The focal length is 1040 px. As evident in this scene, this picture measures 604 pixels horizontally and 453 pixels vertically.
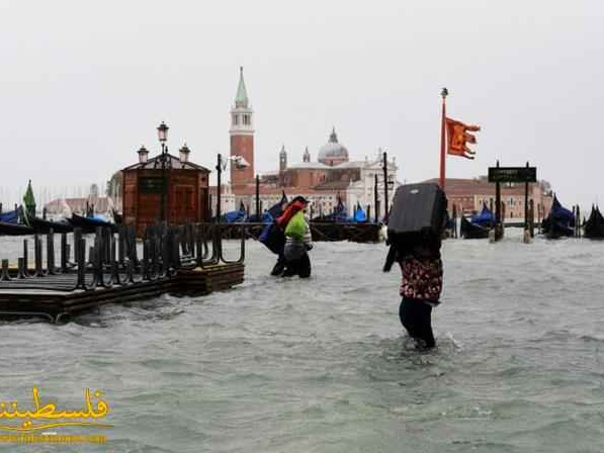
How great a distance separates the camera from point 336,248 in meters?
40.6

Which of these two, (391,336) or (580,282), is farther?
(580,282)

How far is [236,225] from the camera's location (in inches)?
2113

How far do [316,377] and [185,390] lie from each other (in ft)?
3.45

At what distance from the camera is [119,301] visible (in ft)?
42.1

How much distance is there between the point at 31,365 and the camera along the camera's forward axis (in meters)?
8.37

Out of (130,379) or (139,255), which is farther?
(139,255)

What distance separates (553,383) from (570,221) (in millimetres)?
53226

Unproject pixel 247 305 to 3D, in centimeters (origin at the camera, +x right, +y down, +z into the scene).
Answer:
(-72, 104, 1371)

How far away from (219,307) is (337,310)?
1.51 m

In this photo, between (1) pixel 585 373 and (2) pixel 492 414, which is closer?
(2) pixel 492 414

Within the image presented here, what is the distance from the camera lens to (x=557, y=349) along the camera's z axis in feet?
31.5

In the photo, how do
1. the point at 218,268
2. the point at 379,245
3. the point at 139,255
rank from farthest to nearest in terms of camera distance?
the point at 379,245
the point at 139,255
the point at 218,268

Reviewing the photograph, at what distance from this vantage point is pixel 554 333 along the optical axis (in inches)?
429

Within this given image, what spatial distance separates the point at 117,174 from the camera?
79021 mm

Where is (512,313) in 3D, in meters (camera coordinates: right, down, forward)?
(2.66, 1.11, 13.18)

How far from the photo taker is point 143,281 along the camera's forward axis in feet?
45.2

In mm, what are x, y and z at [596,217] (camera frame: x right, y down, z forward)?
(16132, -471, 57089)

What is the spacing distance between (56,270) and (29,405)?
863 centimetres

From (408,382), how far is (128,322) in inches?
182

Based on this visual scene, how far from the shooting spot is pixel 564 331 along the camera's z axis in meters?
11.1

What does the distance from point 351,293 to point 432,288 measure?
779 cm

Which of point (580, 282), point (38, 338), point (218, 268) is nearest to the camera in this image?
point (38, 338)
